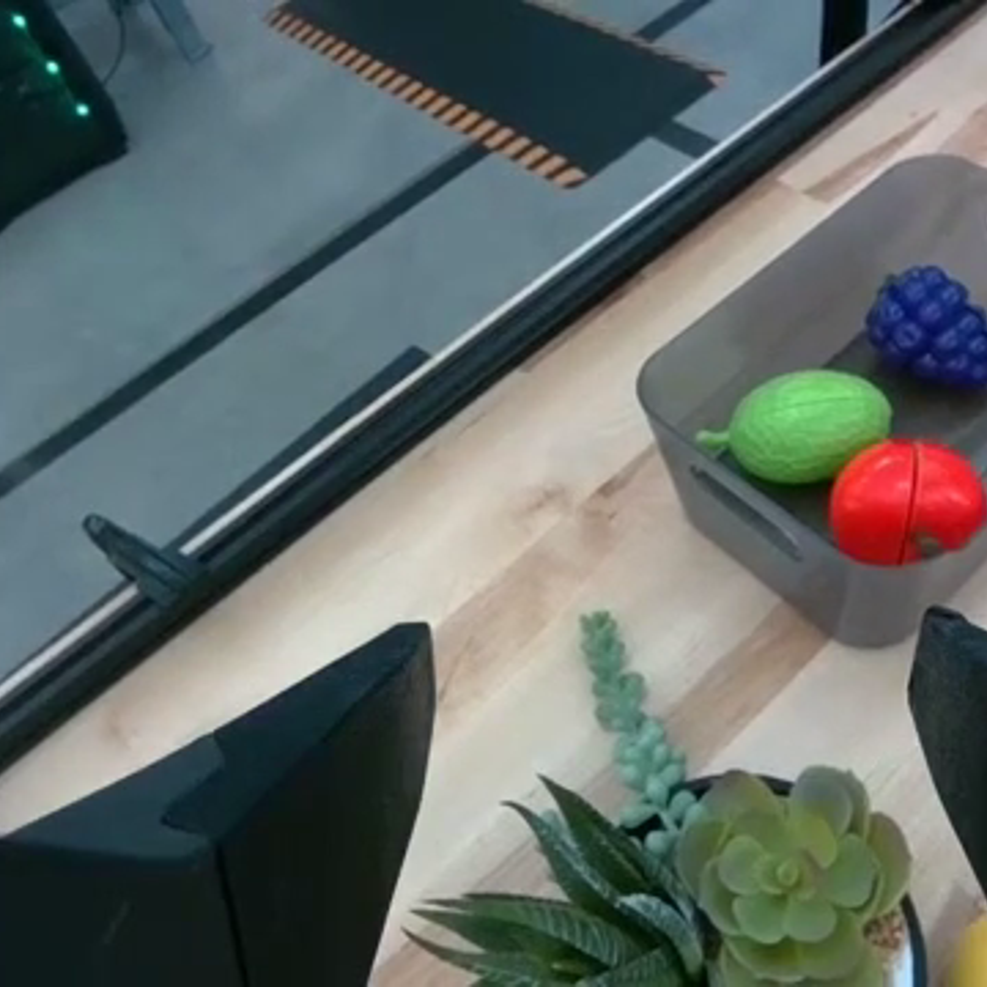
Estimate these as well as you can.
(1) If the potted plant slid sideways at a constant speed, which way, right or left, would get it out of the photo sooner?
Solution: right
(2) Is it correct to say that the potted plant sits farther from the camera than the light green round fruit at pixel x=815, y=412?
Solution: no
(3) Would the camera flash's light be stronger by the time it reached the light green round fruit at pixel x=815, y=412 than at the potted plant?
Solution: no
(4) Suppose the light green round fruit at pixel x=815, y=412 gets bumped rightward in the photo. Does that move it toward the centre?
Solution: no
